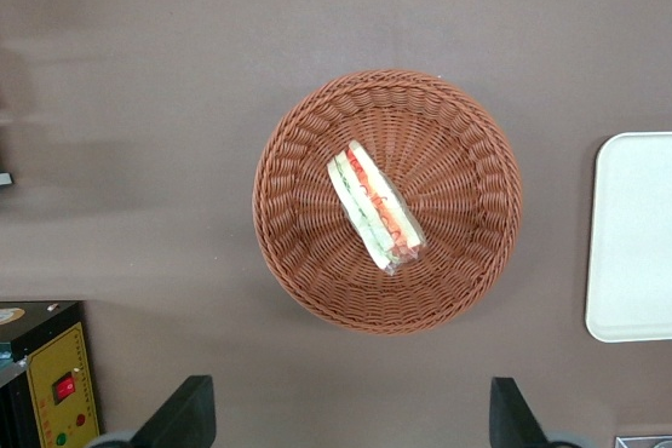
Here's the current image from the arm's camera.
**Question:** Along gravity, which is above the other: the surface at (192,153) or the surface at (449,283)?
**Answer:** surface at (449,283)

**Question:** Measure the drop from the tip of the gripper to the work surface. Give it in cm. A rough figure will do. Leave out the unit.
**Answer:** 41

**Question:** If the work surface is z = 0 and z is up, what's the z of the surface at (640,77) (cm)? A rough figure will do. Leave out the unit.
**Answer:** 0

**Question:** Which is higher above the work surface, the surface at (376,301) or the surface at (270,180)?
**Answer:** surface at (270,180)

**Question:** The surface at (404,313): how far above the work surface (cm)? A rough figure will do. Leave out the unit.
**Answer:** 4

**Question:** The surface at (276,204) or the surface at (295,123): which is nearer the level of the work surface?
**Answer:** surface at (276,204)

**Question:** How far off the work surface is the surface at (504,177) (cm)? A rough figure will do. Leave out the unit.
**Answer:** 5

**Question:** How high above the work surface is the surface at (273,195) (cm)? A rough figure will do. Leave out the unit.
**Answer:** 4

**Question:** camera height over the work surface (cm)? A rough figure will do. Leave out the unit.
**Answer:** 56

